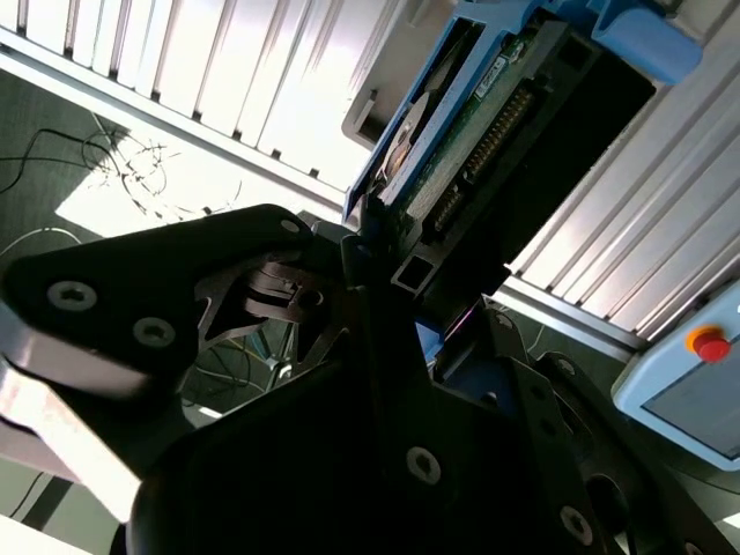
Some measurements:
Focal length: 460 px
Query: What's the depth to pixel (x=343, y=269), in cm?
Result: 10.9 centimeters
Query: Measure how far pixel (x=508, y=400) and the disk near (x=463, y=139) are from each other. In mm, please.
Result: 65 millimeters
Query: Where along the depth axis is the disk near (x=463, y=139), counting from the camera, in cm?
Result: 11.7 centimeters
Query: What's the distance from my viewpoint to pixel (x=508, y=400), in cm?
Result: 9.6 centimeters
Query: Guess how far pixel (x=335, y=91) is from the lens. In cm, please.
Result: 40.8 centimeters
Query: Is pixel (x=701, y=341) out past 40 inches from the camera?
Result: no
